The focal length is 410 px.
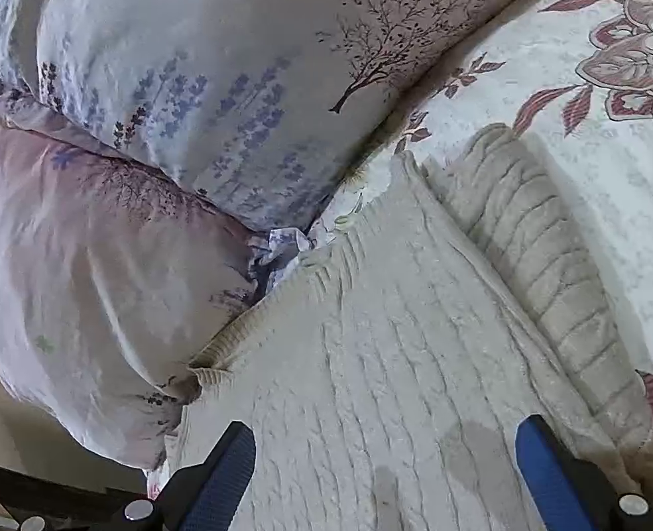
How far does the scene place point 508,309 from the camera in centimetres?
12.9

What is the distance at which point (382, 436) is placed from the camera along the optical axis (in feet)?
0.531

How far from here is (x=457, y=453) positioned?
0.410 ft

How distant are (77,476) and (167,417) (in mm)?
645

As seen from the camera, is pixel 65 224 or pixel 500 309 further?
pixel 65 224

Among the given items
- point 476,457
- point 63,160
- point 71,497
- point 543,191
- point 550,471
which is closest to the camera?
point 550,471

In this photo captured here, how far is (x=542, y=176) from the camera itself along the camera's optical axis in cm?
14.5

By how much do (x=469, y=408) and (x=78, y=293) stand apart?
357mm

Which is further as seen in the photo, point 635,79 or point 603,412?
point 635,79

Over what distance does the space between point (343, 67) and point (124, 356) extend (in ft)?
1.146

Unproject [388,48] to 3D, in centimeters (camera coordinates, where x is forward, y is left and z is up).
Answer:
(23.4, -3.4, 14.0)

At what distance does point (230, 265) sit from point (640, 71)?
33.3cm

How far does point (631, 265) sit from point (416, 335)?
9.2 centimetres

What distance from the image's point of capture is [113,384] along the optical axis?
1.371ft

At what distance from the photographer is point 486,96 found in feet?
0.670

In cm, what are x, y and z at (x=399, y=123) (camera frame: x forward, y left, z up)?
(27.6, -4.8, 10.1)

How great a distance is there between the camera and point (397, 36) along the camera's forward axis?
0.229 meters

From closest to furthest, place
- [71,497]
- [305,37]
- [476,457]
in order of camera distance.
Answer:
[476,457] → [305,37] → [71,497]

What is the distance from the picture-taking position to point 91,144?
0.970ft

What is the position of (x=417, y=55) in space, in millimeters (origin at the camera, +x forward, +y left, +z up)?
(244, -55, 142)

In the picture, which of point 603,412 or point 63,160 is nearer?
point 603,412

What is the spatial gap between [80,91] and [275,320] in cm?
24.1

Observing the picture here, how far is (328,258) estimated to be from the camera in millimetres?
275
